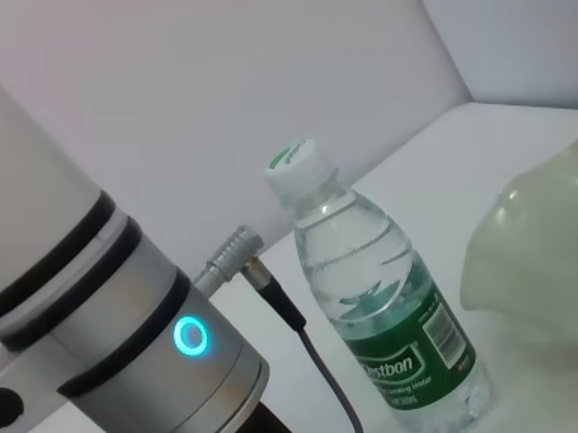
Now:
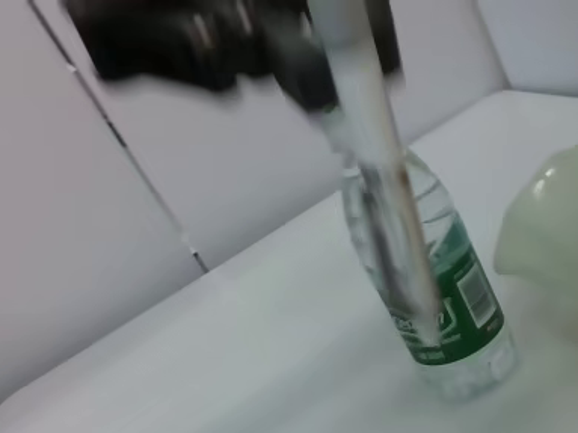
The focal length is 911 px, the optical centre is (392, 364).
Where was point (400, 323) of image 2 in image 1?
[369, 370]
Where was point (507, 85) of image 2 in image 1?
[469, 97]
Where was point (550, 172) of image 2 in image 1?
[513, 195]
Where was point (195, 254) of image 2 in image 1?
hidden
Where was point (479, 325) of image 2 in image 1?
[449, 365]
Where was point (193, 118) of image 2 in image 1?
[153, 161]
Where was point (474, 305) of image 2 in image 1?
[442, 346]
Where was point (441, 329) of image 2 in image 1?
[410, 374]
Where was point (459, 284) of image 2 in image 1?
[425, 327]
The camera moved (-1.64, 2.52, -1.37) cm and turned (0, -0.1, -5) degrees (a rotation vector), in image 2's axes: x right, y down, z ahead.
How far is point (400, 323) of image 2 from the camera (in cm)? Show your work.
Same point in image 1: (369, 370)
Lens distortion: small
Corrected for the turn = (369, 370) rotated by (0, 0.1, 5) degrees = (370, 368)
Parallax in y = 368 − 323 = 45 px
Pixels from centre = 368 − 364 = 4 px
Depth = (focal length × move down − pixels from centre × move ahead) ÷ parallax = (911 × 2.52 − 4 × (-1.37)) ÷ 45 = (2295.72 − (-5.48)) ÷ 45 = 2301.2 ÷ 45 = 51.1 cm
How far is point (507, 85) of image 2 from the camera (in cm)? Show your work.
Same point in image 1: (469, 97)
Lens distortion: small
Corrected for the turn = (469, 97) rotated by (0, 0.1, 5) degrees = (494, 105)
Parallax in y = 105 − 85 = 20 px
Pixels from centre = 105 − 364 = -259 px
Depth = (focal length × move down − pixels from centre × move ahead) ÷ parallax = (911 × 2.52 − (-259) × (-1.37)) ÷ 20 = (2295.72 − 354.83) ÷ 20 = 1940.89 ÷ 20 = 97.0 cm
